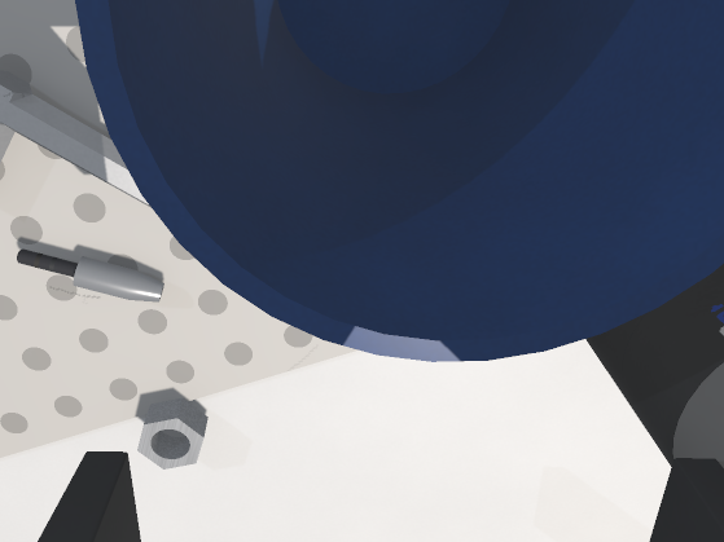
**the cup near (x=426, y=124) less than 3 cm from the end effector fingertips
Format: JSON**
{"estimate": false}

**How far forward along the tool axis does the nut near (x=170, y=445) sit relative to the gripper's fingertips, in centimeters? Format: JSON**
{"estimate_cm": 7.5}

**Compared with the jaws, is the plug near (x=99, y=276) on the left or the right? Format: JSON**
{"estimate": "left"}

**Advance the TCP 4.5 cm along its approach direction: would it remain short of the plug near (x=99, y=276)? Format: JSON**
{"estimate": true}

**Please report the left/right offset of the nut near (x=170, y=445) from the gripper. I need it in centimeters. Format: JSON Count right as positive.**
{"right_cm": -5.2}

